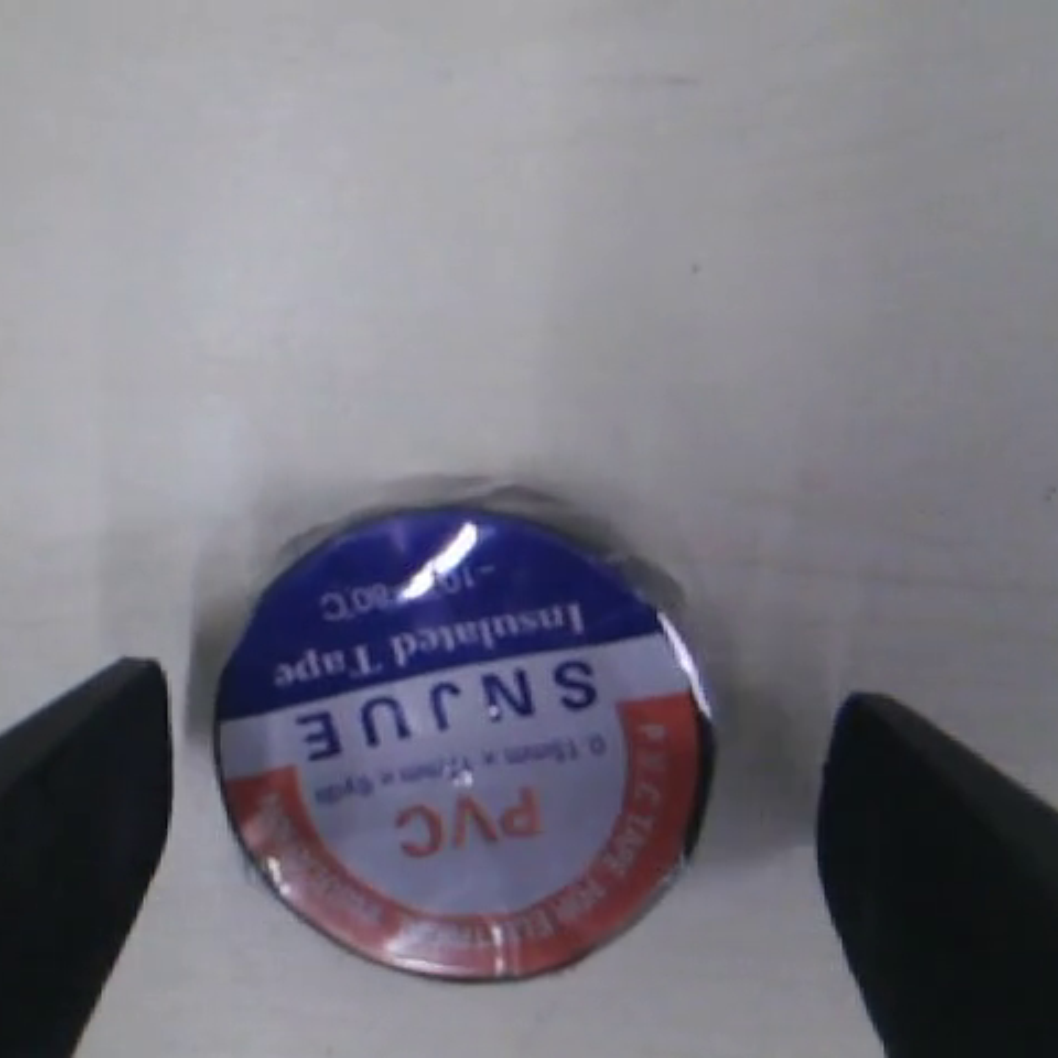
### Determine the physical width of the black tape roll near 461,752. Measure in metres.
0.05 metres

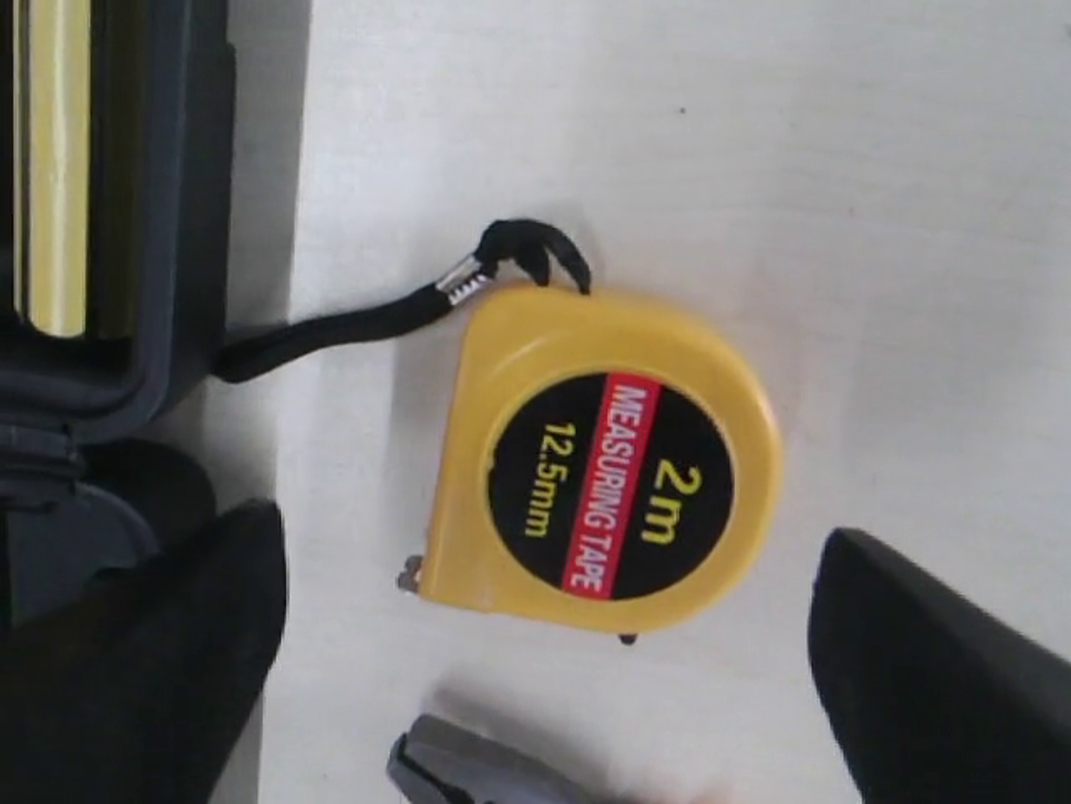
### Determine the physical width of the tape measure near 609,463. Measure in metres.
0.06 metres

